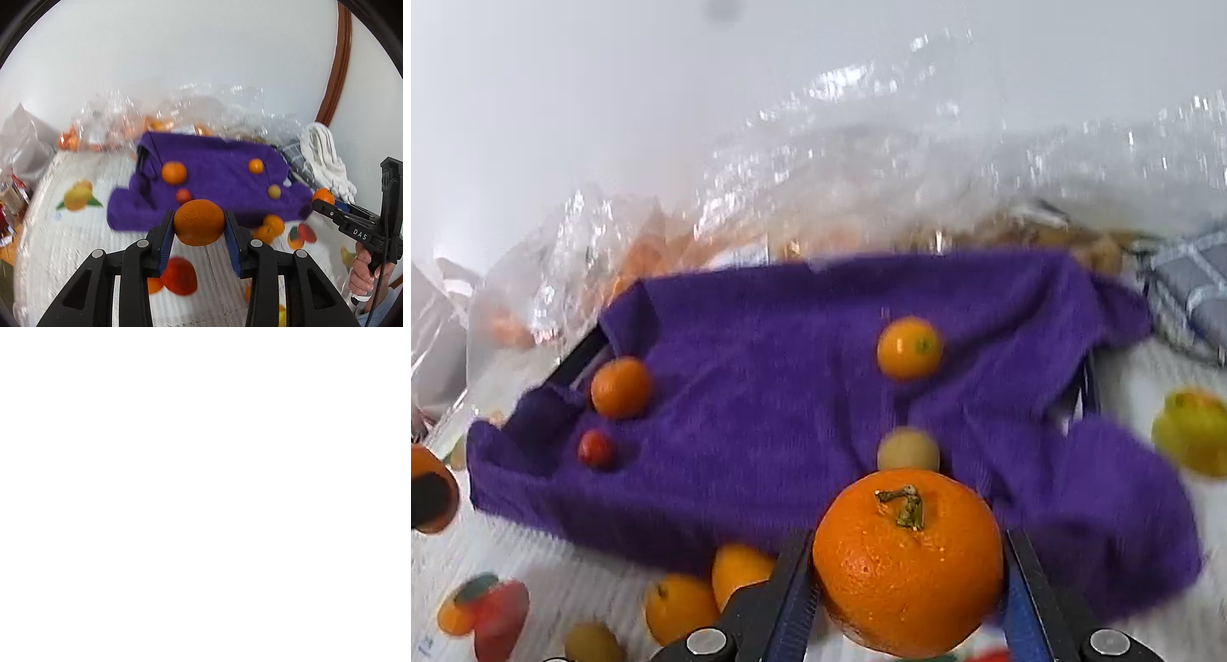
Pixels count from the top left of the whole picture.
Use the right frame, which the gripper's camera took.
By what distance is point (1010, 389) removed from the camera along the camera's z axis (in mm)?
232

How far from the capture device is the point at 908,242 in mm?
338

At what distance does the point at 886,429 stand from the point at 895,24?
1.033 ft

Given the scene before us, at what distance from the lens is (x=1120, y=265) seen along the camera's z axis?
313 mm

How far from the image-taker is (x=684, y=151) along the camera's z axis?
0.462m

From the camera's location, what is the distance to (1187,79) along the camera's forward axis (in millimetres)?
307

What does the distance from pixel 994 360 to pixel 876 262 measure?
0.107 metres

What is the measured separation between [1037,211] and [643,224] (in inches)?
12.59

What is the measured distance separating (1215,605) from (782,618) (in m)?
0.159

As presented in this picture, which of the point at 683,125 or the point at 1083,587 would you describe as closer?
the point at 1083,587

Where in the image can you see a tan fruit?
(595, 645)

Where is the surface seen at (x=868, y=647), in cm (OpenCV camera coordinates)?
(0.8, 6.5, 9.3)

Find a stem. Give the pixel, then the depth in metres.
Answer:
(910, 513), 0.096 metres

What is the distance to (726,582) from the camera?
0.544 ft

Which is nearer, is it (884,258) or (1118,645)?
(1118,645)

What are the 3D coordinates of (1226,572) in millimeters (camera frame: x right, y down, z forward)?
(149, 86, 135)

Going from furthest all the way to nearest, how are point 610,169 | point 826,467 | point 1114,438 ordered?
1. point 610,169
2. point 826,467
3. point 1114,438

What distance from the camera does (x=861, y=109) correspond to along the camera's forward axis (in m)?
0.359

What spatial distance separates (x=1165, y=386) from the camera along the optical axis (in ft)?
0.736
